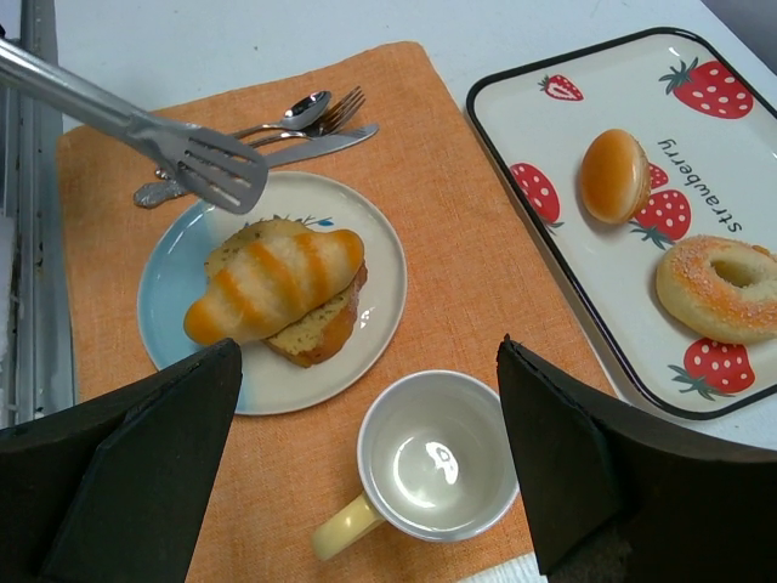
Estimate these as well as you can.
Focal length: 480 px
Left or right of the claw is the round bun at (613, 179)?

right

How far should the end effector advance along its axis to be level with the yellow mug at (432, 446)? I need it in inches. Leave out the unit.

1.7

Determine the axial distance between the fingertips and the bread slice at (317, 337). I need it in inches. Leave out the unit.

4.2

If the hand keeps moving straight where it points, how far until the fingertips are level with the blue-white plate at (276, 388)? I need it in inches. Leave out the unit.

3.3

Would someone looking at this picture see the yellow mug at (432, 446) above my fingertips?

no

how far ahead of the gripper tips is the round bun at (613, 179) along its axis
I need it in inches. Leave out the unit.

9.2

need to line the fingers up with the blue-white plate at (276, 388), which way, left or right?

left

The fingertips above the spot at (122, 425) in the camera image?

yes

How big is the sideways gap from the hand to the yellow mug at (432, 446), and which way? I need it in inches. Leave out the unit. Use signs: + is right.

1.4

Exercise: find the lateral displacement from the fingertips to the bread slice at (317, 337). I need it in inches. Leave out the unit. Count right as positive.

-1.7

